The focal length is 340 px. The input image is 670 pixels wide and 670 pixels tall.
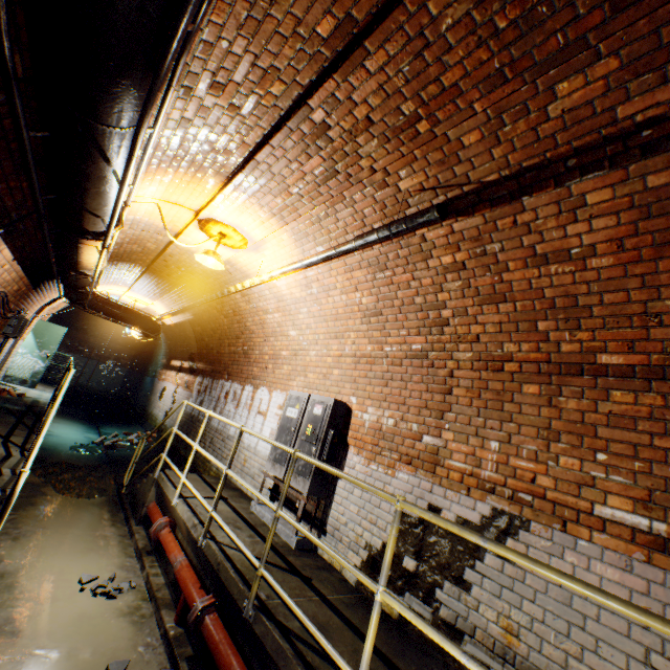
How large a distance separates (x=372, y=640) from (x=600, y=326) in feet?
8.69

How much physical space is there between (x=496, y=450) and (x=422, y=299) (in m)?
1.69

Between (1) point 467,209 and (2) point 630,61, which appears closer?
(2) point 630,61

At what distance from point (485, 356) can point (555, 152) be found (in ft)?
5.85

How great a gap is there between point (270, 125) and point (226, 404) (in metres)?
6.60

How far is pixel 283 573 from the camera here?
11.3 feet

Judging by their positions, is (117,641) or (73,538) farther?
(73,538)

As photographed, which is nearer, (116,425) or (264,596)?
(264,596)

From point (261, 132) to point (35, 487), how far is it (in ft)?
24.0

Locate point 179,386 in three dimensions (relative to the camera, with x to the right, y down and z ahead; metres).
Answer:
(-5.43, 1.81, 11.70)

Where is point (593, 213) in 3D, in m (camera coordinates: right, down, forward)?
(1.83, -0.86, 2.37)

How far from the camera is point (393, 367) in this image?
427 cm

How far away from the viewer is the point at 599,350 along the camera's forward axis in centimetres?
259

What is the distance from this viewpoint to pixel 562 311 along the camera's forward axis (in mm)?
2746

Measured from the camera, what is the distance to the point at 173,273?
7.62 m

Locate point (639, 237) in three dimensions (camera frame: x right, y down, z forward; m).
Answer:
(2.05, -0.66, 2.26)

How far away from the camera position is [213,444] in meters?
7.90

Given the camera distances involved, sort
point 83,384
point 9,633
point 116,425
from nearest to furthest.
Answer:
point 9,633, point 116,425, point 83,384

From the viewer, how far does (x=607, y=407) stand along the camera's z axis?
254cm

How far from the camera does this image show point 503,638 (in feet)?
8.46

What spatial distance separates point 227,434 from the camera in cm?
750

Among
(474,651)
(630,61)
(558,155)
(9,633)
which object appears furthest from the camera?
(9,633)

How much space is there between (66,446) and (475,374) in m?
10.8
